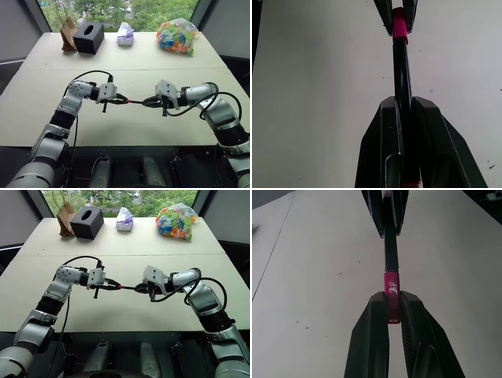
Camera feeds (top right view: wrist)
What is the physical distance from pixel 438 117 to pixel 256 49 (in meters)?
0.226

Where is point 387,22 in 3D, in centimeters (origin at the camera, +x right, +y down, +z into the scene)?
(0.7, -4.7, 11.2)

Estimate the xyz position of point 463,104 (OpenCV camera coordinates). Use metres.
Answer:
(0.092, 0.011, 0.182)

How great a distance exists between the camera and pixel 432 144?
60 millimetres

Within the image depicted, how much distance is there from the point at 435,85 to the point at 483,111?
56mm

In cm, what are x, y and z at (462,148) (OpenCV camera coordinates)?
(3.0, 1.9, 6.0)

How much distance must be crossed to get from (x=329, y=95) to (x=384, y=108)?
0.115 meters

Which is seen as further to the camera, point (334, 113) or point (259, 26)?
point (259, 26)

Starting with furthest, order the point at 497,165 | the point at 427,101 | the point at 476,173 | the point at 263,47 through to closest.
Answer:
1. the point at 263,47
2. the point at 497,165
3. the point at 427,101
4. the point at 476,173

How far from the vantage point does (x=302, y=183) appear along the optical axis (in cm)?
14.3

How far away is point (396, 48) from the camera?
0.104 metres

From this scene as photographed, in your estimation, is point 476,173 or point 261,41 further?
point 261,41

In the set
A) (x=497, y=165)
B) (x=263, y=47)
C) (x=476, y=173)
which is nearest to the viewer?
(x=476, y=173)

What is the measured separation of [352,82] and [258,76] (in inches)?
4.09

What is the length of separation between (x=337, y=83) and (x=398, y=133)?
137mm

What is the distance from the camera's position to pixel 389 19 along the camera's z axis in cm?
11.2

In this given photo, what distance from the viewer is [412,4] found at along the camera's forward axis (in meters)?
0.109

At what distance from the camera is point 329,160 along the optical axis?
152 millimetres

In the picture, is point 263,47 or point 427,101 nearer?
point 427,101

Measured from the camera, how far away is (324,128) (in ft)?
0.542

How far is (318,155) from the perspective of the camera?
154 mm

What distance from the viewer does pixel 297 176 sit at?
0.146 metres

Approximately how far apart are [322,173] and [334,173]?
0.010 meters
